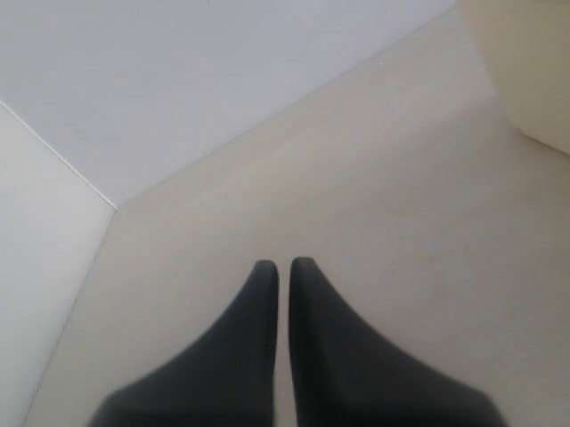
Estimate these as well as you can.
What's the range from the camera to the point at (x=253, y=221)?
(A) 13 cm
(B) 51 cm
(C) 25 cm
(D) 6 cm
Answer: B
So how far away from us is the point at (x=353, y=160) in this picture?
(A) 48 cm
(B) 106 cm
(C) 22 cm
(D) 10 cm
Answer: A
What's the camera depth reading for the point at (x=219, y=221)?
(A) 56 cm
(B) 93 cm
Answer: A
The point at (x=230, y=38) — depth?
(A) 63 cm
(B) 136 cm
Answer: A
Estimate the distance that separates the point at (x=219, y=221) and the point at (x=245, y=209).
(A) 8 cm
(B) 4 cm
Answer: B
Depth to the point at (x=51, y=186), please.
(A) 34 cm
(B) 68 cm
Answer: B
